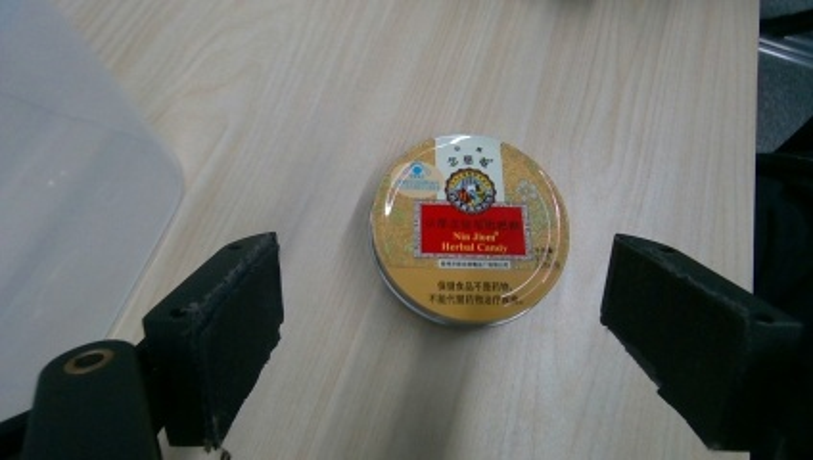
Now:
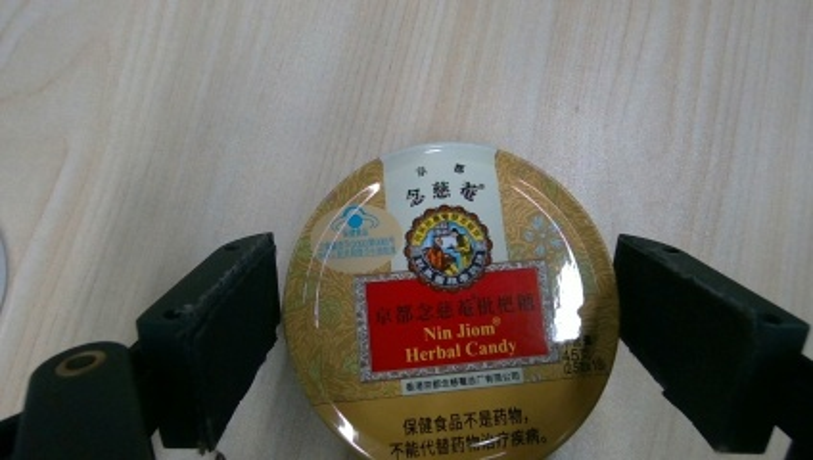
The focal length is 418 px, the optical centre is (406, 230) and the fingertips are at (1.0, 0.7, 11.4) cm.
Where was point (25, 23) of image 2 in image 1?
[211, 51]
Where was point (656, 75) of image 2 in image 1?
[602, 124]
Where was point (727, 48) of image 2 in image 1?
[648, 114]
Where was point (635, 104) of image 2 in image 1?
[589, 139]
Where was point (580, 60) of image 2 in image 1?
[555, 109]
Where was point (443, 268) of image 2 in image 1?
[467, 201]
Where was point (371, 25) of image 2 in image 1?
[425, 75]
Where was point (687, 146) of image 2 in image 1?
[621, 167]
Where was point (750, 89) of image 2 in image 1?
[662, 138]
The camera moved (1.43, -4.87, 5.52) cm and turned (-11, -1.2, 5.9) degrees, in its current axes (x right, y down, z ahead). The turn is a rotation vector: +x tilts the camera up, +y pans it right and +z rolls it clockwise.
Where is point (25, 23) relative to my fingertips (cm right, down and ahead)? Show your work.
Match in image 1: (211, 51)
Lens distortion: small
With the camera's turn undone = (211, 51) rotated by (11, 1.2, -5.9) degrees = (179, -27)
Parallax in x = 179 - 25 = 154 px
Pixels from centre = 179 - 406 = -227 px
Depth = (focal length × move right - pixels from centre × move ahead) / parallax = (418 × 1.43 - (-227) × 5.52) / 154 = (597.74 - (-1253.04)) / 154 = 1850.78 / 154 = 12.0 cm
Right of the camera = (x - centre x) × depth / focal length = (25 - 406) × 12.0 / 418 = -10.9 cm
Down from the camera = (y - centre y) × depth / focal length = (23 - 230) × 12.0 / 418 = -5.9 cm
From the fingertips = (right, down, depth) - fingertips = (-10.9, -5.9, 12.0) - (1.0, 0.7, 11.4) = (-11.9, -6.6, 0.6) cm
Would the fingertips close on that exact spot? no
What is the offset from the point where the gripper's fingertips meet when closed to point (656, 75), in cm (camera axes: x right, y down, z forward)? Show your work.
Match in image 1: (602, 124)
Lens distortion: small
With the camera's turn undone = (602, 124) rotated by (11, 1.2, -5.9) degrees = (611, 9)
Parallax in y = 9 - 75 = -66 px
Pixels from centre = 9 - 230 = -221 px
Depth = (focal length × move down - pixels from centre × move ahead) / parallax = (418 × (-4.87) - (-221) × 5.52) / (-66) = (-2035.66 - (-1219.92)) / (-66) = -815.74 / (-66) = 12.4 cm
Right of the camera = (x - centre x) × depth / focal length = (656 - 406) × 12.4 / 418 = 7.4 cm
Down from the camera = (y - centre y) × depth / focal length = (75 - 230) × 12.4 / 418 = -4.6 cm
From the fingertips = (right, down, depth) - fingertips = (7.4, -4.6, 12.4) - (1.0, 0.7, 11.4) = (6.4, -5.3, 1.0) cm
Would the fingertips close on that exact spot? no
